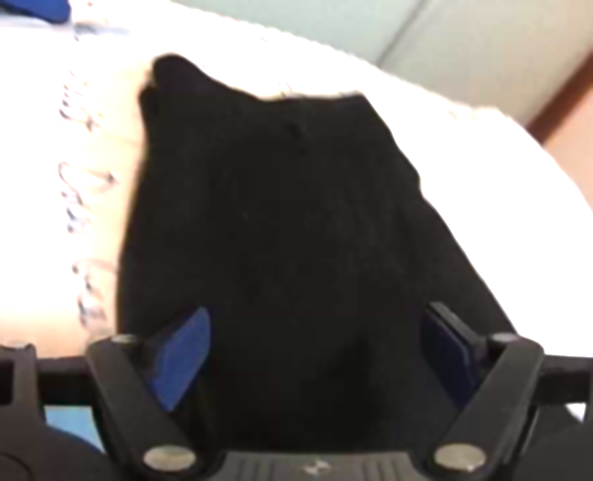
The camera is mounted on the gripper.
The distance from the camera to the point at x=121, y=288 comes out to 15.1 cm.
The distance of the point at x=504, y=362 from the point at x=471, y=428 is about 2.3 cm.
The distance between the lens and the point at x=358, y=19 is 79.2 cm.
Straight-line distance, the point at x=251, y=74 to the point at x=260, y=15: 47.6 cm.
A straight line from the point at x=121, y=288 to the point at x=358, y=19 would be 77.3 cm long.
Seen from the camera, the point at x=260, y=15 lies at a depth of 70.6 cm.
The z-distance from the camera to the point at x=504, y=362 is 8.2 cm.
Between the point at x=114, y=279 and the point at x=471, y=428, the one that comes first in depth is the point at x=471, y=428.
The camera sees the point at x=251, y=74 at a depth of 29.8 cm.
